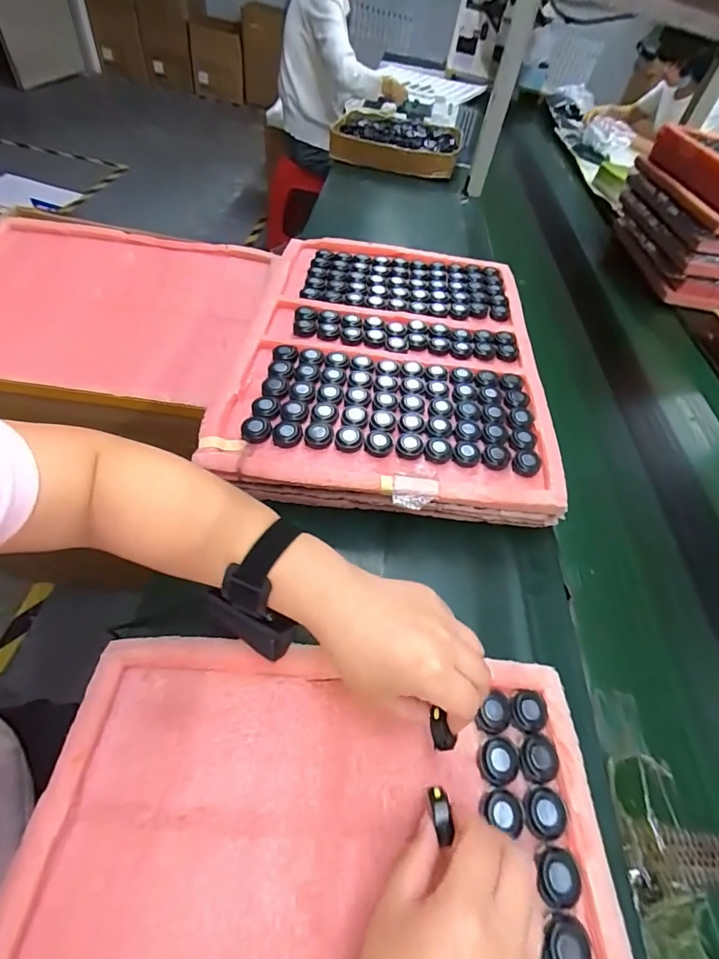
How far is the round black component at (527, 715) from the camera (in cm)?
34.9
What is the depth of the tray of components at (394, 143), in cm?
127.4
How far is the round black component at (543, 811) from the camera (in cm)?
30.6
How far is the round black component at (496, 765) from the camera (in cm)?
32.4
